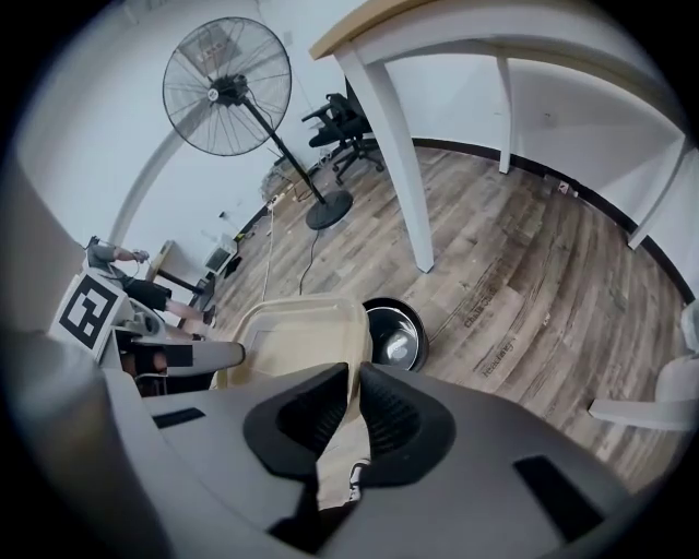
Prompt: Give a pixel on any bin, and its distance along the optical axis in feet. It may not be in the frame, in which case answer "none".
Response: <397, 334>, 2.1 ft

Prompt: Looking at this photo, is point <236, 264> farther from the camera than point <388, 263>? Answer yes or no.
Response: Yes

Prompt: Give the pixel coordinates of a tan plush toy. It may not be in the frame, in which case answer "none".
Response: none

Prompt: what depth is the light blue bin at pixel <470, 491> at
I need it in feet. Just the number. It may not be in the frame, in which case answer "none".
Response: none

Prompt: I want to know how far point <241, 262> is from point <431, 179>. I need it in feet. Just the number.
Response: 6.6

